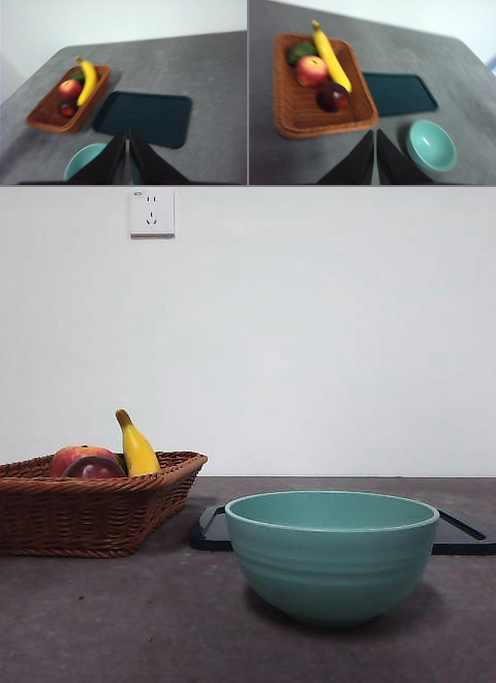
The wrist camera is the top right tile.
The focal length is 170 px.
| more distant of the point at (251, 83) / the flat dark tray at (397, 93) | the flat dark tray at (397, 93) |
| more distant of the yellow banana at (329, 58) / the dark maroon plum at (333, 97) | the yellow banana |
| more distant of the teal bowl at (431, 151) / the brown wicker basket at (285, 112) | the teal bowl |
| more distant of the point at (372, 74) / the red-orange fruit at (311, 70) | the point at (372, 74) |
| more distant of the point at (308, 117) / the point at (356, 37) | the point at (356, 37) |
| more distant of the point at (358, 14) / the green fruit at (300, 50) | the point at (358, 14) |
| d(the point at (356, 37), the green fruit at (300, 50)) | 29.3 cm |
